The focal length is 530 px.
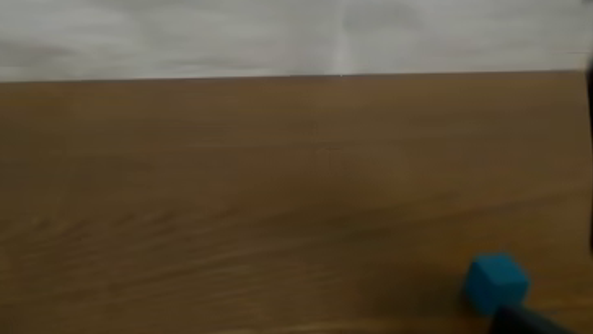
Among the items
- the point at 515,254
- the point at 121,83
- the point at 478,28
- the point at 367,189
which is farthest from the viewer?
the point at 478,28

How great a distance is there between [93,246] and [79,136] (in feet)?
0.540

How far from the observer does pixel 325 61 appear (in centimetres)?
67.3

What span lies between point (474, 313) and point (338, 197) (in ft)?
0.458

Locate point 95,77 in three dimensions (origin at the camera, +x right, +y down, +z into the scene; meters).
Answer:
(-0.240, -0.107, 0.600)

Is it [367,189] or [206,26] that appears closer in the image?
[367,189]

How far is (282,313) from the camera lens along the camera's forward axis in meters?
0.340

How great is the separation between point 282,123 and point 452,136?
0.580ft

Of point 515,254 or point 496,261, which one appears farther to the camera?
point 515,254

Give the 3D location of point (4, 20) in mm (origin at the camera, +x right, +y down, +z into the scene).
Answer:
(-319, -160, 533)

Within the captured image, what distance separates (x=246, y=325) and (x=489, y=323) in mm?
155

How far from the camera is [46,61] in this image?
1.875 ft

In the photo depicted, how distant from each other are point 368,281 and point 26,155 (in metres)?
0.314

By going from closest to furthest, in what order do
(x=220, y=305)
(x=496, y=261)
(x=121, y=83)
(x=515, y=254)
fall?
1. (x=220, y=305)
2. (x=496, y=261)
3. (x=515, y=254)
4. (x=121, y=83)

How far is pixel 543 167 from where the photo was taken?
1.774 ft

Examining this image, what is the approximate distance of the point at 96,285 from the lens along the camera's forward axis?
0.336 metres

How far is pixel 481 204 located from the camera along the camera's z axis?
0.474m

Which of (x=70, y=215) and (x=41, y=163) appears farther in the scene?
(x=41, y=163)

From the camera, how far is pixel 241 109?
576 mm

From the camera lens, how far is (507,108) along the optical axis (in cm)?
65.5

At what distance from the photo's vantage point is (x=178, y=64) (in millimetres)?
621

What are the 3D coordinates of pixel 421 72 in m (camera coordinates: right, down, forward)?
(0.163, -0.126, 0.723)

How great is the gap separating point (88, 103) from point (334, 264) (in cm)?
33.1
